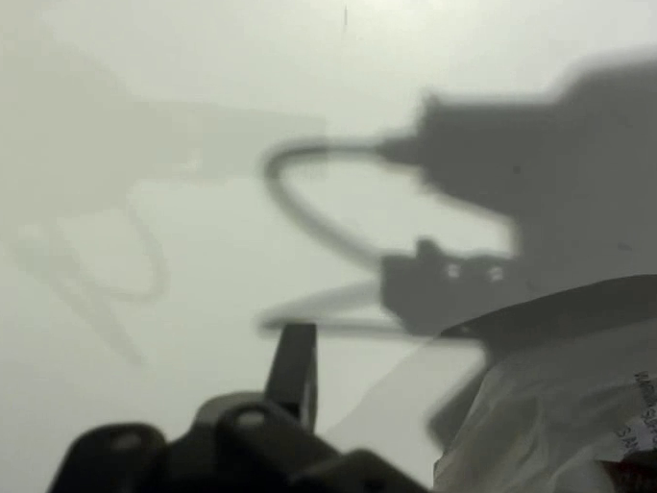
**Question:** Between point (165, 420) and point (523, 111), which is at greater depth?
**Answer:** point (165, 420)

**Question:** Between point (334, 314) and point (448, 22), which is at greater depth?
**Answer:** point (334, 314)

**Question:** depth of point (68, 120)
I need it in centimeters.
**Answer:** 38.0

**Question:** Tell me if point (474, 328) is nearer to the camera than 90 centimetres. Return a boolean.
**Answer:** True

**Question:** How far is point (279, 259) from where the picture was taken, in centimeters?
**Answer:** 38.0

